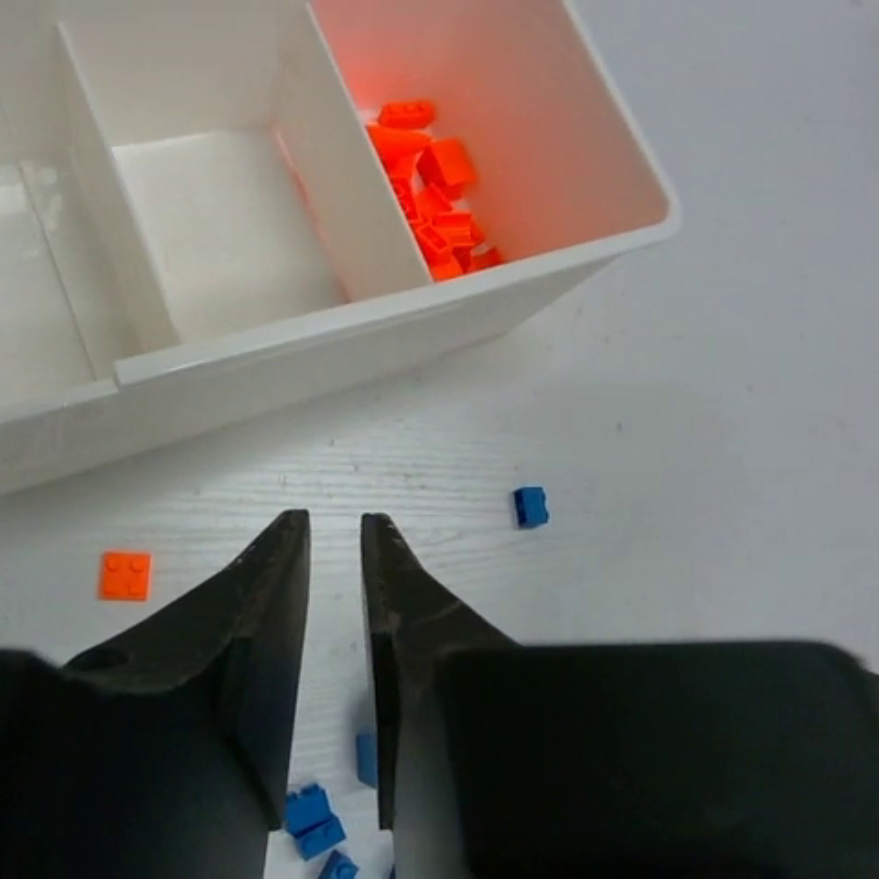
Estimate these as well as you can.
From the wrist camera, does the stray orange brick @ (123, 575) show up left or right of the gripper?
left
What's the spacing between the jaw tips and the lone blue brick @ (530, 506)? Measure in centimetres. A rough figure will do. Say it as you would aloud.
seventeen centimetres
how much left or right till im lined up with the tray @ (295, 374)
Measure in centimetres. A rough figure will do. Say it as you would aloud.
two centimetres left
Would the gripper have to move left or right to meet the blue bricks @ (315, 817)?
left
Should the TCP slide left or right to align with the orange bricks @ (434, 184)?
right
